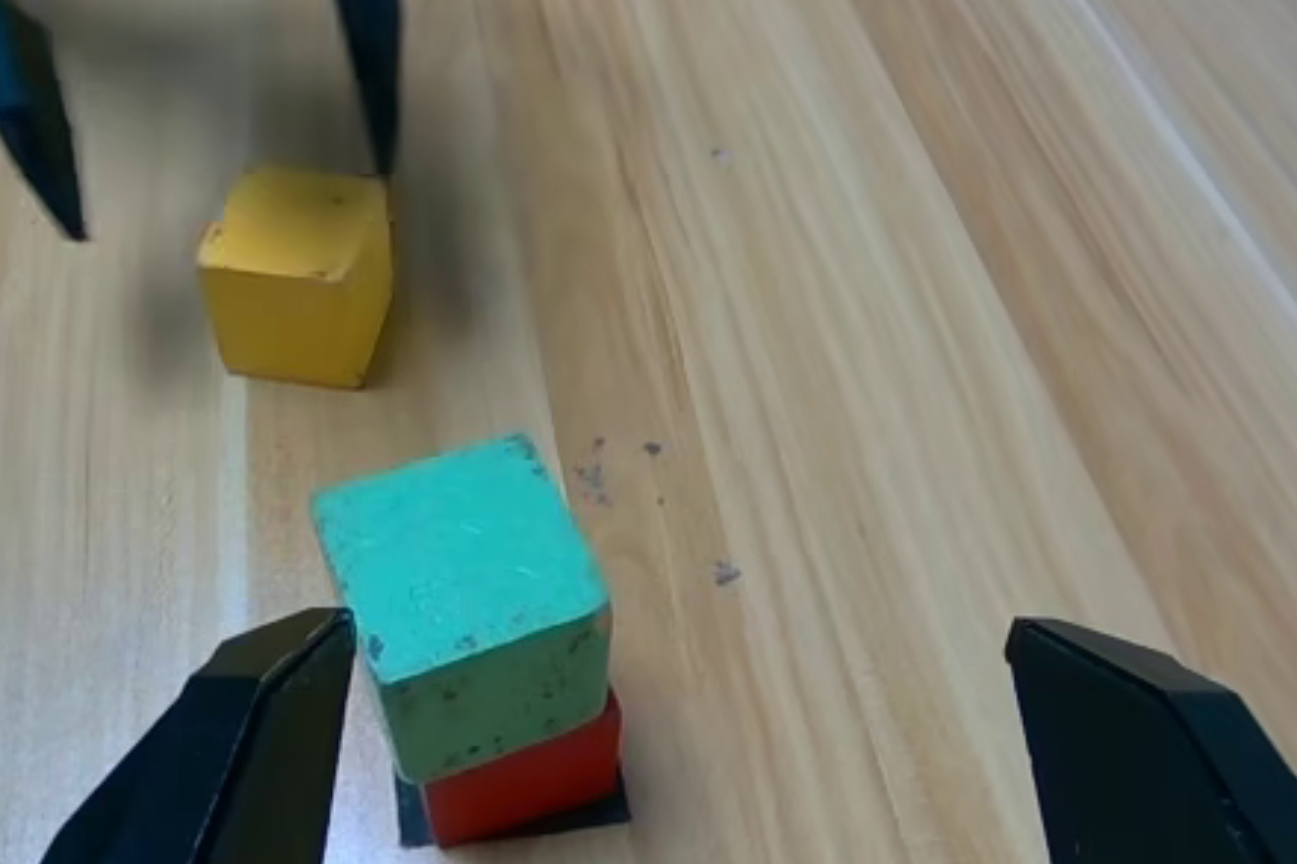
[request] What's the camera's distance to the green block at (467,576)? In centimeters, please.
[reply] 19.5cm
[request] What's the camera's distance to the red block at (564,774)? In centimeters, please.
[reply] 23.7cm
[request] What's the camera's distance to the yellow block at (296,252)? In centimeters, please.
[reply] 29.3cm
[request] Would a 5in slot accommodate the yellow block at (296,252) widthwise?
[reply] yes
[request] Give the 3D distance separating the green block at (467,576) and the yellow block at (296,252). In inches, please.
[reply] 5.5in
